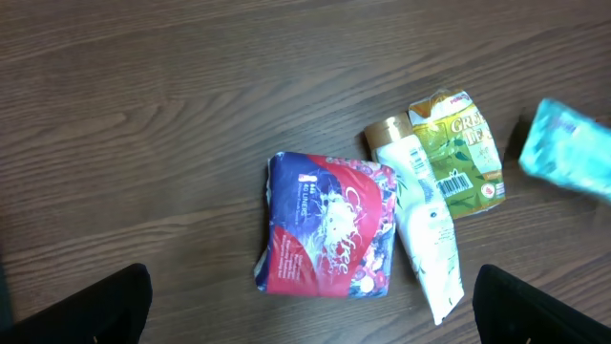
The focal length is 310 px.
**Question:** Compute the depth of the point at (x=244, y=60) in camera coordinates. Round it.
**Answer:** 36 centimeters.

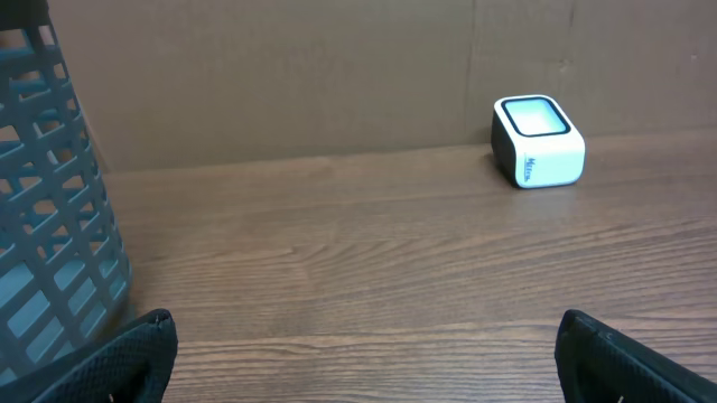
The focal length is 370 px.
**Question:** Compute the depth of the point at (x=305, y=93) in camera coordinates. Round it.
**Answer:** 59 centimeters.

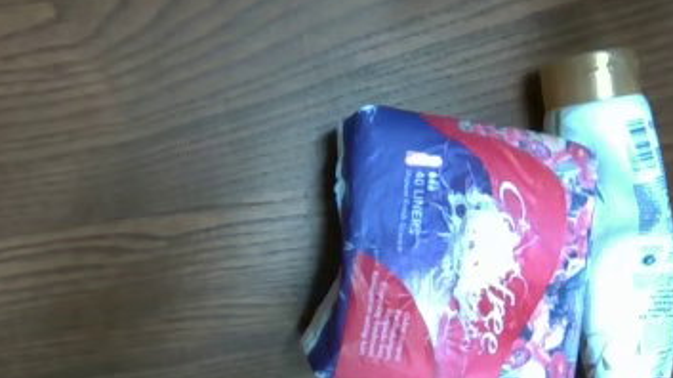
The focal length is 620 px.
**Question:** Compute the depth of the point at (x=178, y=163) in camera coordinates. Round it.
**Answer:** 33 centimeters.

